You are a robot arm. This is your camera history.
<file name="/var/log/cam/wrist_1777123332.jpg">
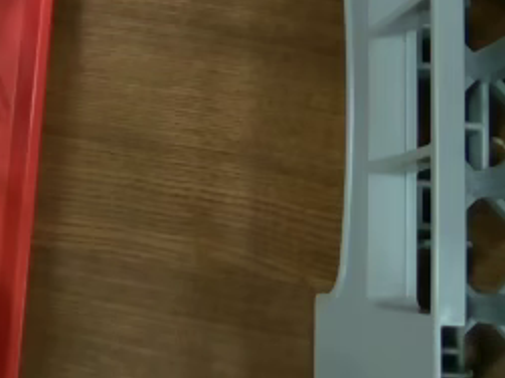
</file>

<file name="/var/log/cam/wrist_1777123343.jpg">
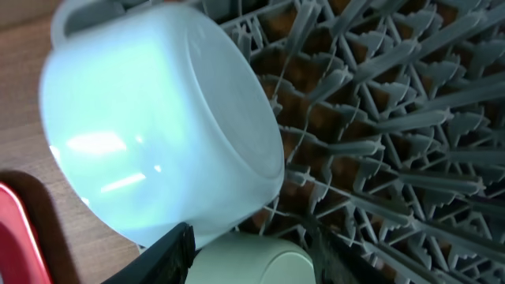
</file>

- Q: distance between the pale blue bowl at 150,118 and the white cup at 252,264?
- ~0.115 m
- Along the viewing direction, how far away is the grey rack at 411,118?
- ~0.202 m
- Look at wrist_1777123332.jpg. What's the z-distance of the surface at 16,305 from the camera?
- ~0.273 m
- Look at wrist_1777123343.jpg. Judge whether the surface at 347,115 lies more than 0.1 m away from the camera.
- yes
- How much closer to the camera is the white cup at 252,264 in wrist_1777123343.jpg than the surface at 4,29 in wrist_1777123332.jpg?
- 0.138 m
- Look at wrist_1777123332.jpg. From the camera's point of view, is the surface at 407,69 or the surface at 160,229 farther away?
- the surface at 160,229
